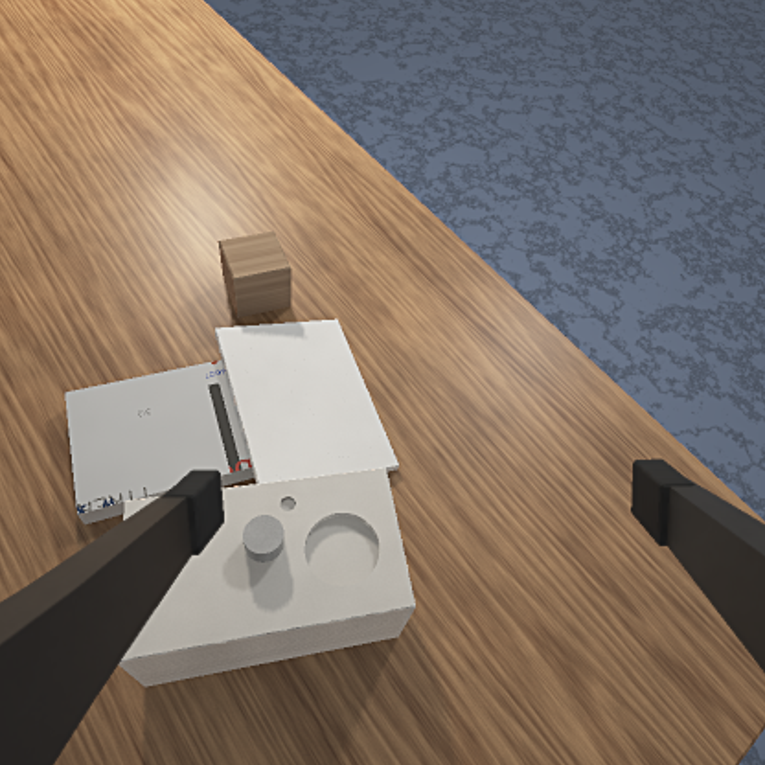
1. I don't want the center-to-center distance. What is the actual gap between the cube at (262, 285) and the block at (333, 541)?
15.4 cm
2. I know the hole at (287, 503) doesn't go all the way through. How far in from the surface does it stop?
0.3 cm
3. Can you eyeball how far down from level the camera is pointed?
54 deg
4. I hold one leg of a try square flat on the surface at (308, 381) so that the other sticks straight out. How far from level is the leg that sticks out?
79 deg
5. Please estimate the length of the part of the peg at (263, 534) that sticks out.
1.1 cm
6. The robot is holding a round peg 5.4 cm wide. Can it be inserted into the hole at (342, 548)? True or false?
false
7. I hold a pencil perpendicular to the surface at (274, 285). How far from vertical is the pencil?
90 deg
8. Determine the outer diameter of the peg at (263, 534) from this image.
1.8 cm
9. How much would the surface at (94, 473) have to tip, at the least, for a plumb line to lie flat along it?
90 deg
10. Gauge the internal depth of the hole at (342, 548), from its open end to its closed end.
0.4 cm
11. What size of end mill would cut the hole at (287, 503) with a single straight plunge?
0.7 cm
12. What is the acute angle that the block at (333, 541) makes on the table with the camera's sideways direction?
11 deg
